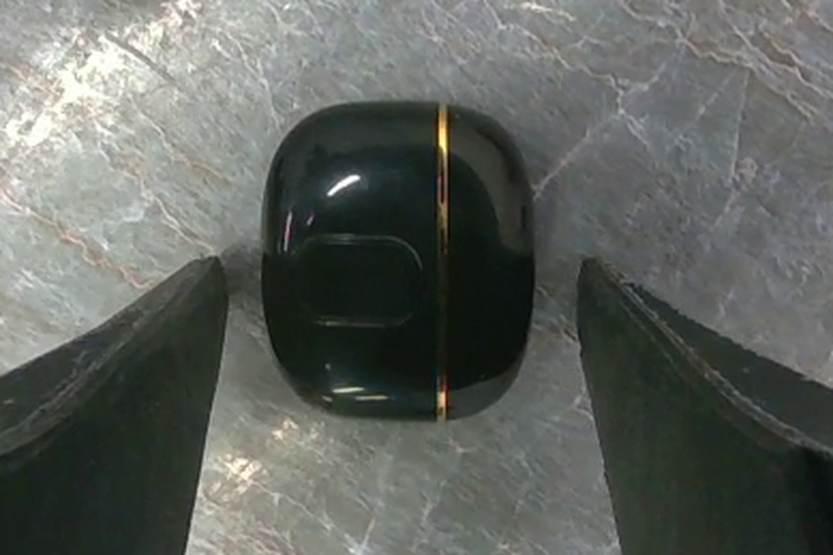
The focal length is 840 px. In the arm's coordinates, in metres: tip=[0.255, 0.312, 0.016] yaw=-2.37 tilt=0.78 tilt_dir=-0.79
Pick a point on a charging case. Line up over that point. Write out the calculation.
Charging case: pixel (373, 217)
Spot straight below the gripper: (400, 281)
Gap right in the image ≈ -0.004 m
Gap up in the image ≈ 0.015 m
Image right, in the arm's axes = (cos(yaw), sin(yaw)) = (cos(-2.37), sin(-2.37)) = (-0.717, -0.697)
Image up, in the arm's axes = (-sin(yaw), cos(yaw)) = (0.697, -0.717)
Move = gap right × image right + gap up × image up = -0.004 × (-0.717, -0.697) + 0.015 × (0.697, -0.717) = (0.013, -0.008) m
Goal = tip + move = (0.255, 0.312) + (0.013, -0.008) = (0.268, 0.304) m
Distance to move = √(0.013² + (-0.008)²) = 0.015 m
Lined up already (within 0.02 m)? 0.015 < 0.02, so yes
